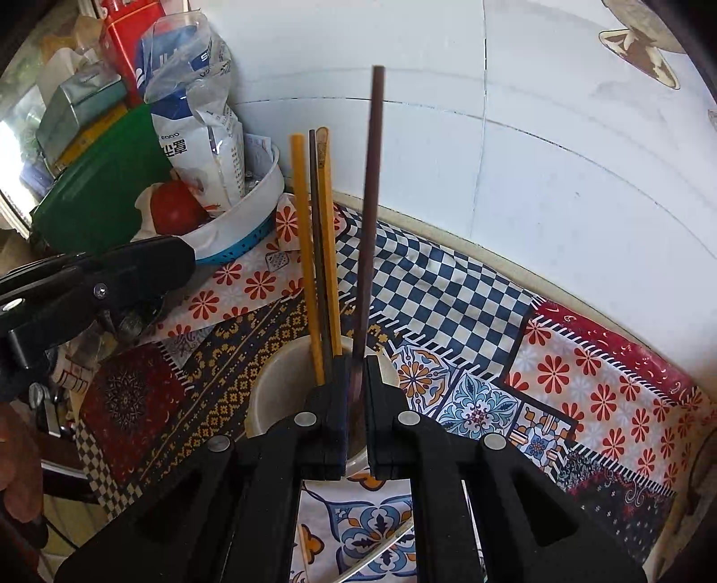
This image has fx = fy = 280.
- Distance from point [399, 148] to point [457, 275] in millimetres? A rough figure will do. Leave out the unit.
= 142
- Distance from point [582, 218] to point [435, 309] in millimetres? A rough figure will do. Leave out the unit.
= 164
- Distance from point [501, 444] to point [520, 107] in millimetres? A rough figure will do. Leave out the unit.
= 186
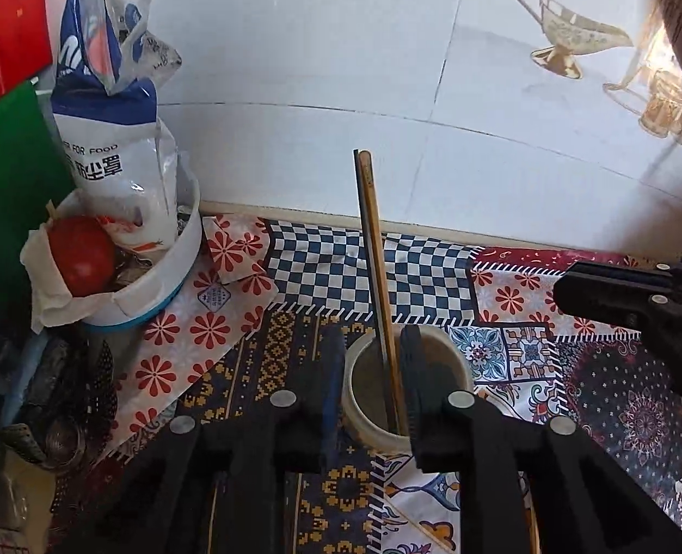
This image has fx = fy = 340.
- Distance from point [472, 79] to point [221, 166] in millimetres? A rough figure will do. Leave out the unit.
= 265
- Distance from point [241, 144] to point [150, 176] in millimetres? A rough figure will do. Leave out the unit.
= 122
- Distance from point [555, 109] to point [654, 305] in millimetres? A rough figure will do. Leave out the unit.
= 242
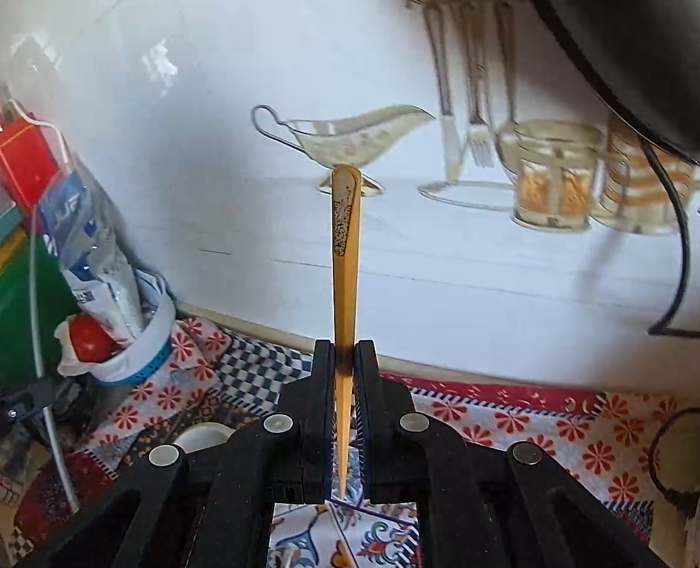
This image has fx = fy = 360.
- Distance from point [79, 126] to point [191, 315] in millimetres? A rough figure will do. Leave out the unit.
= 337
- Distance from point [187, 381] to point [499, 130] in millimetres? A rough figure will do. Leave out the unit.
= 497
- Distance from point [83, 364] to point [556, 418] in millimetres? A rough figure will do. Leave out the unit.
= 608
